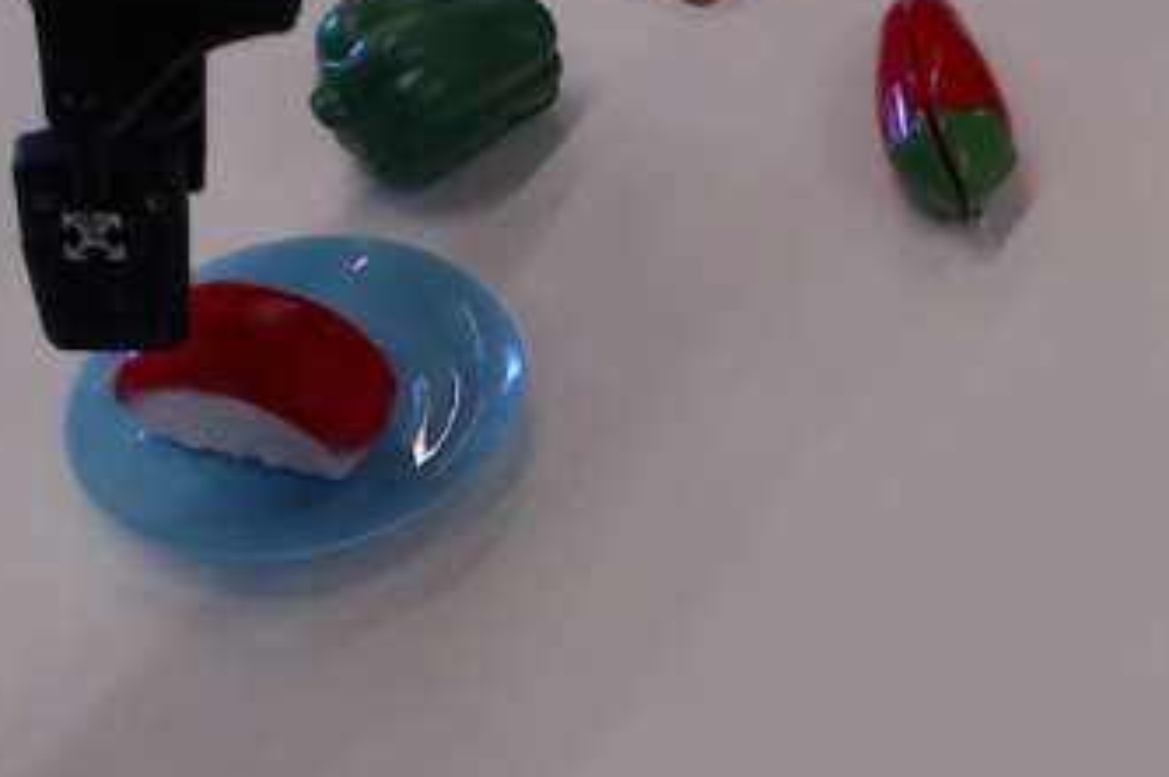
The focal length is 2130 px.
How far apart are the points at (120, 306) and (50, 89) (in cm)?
5.5
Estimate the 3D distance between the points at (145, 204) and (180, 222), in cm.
0.7
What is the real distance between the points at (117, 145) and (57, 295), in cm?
3.8
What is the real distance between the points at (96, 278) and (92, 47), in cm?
4.8
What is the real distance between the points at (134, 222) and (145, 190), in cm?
0.8
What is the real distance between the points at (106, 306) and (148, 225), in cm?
3.0
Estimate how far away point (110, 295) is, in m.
0.411
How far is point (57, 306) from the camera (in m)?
0.403
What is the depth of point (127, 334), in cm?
41.8
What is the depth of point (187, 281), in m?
0.404
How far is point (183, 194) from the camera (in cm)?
38.9
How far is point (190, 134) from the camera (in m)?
0.461
